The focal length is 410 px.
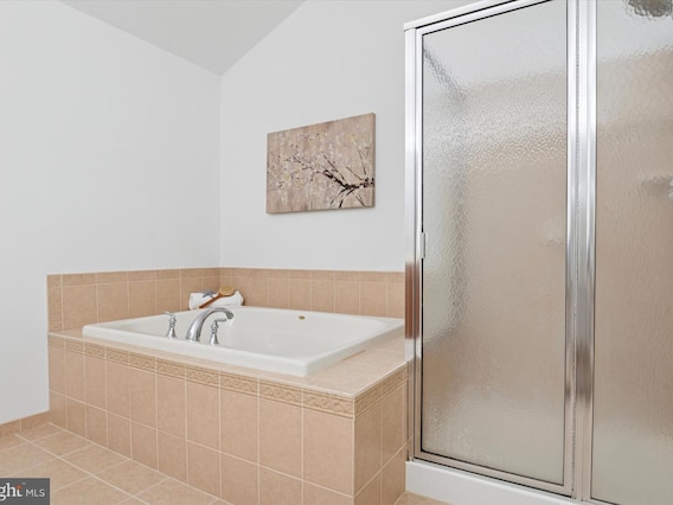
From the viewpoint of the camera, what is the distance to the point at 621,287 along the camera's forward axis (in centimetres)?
133

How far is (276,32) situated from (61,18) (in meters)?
1.31

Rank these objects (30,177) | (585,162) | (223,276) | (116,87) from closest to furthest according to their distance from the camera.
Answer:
1. (585,162)
2. (30,177)
3. (116,87)
4. (223,276)

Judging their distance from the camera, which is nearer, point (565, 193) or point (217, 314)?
point (565, 193)

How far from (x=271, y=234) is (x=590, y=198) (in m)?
2.13

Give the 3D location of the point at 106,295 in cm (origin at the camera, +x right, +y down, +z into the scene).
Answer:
(-141, 27, 255)

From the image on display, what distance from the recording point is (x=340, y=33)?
2.69 meters

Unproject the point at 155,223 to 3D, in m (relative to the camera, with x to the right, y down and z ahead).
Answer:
(-1.23, -0.20, 2.84)

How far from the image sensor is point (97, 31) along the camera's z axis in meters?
2.50

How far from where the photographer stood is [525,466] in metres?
1.49

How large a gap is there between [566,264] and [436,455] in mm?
908

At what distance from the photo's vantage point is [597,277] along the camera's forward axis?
4.47ft

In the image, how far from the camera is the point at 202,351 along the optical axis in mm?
1753

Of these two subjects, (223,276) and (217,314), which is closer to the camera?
(217,314)

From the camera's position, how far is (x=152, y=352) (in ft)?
6.10

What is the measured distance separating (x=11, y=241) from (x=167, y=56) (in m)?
1.58

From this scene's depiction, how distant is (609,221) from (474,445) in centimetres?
96

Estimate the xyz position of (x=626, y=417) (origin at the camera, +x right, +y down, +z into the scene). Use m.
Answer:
(0.96, 0.55, 1.33)

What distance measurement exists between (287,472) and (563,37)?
178 cm

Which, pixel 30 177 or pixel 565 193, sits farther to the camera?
pixel 30 177

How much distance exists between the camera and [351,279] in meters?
2.65

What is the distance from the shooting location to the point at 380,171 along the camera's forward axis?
254 centimetres

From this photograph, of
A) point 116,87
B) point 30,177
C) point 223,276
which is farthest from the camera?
point 223,276
